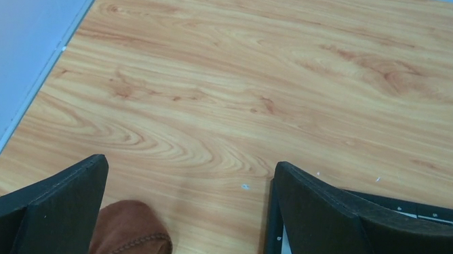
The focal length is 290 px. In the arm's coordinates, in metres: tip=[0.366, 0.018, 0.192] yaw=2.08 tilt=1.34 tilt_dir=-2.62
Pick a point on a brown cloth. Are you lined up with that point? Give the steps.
Brown cloth: pixel (131, 244)
Where the gripper would land if it went straight down: (198, 222)
Error right in the image ≈ -0.058 m
Error up in the image ≈ -0.026 m
Image right, in the arm's axes = (cos(yaw), sin(yaw)) = (cos(2.08), sin(2.08)) = (-0.487, 0.873)
Image up, in the arm's axes = (-sin(yaw), cos(yaw)) = (-0.873, -0.487)
Move = error right * image right + error up * image up = -0.058 * (-0.487, 0.873) + (-0.026) * (-0.873, -0.487) = (0.051, -0.038) m
Goal = tip + move = (0.366, 0.018) + (0.051, -0.038) = (0.417, -0.020) m
Length of the move = sqrt(0.051^2 + (-0.038)^2) = 0.064 m
Lined up (within 0.02 m)? 0.064 >= 0.02, so no
